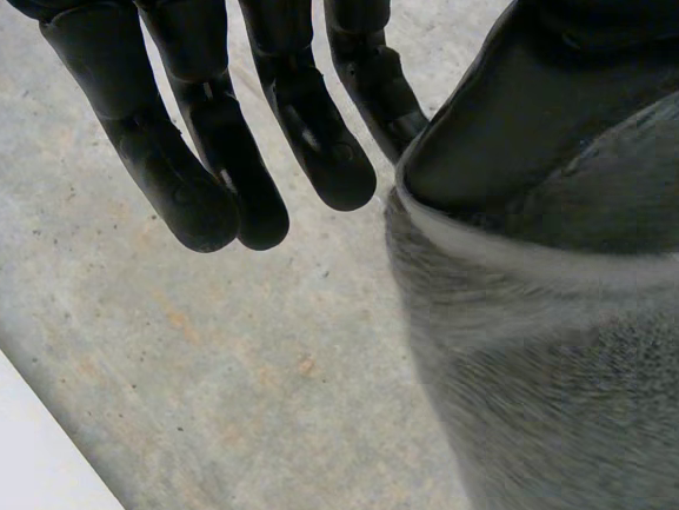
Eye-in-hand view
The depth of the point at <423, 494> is 65 cm.
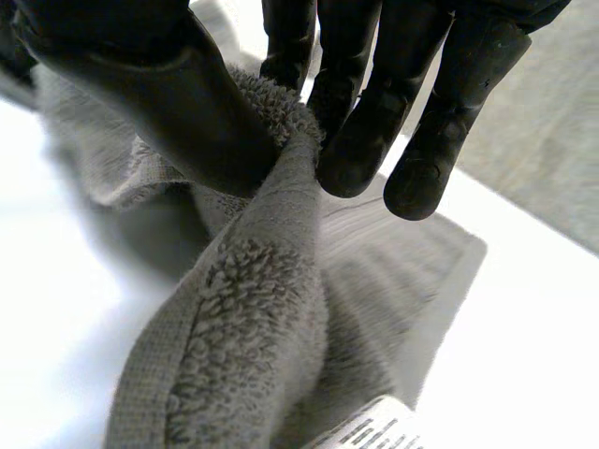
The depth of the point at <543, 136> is 62 cm.
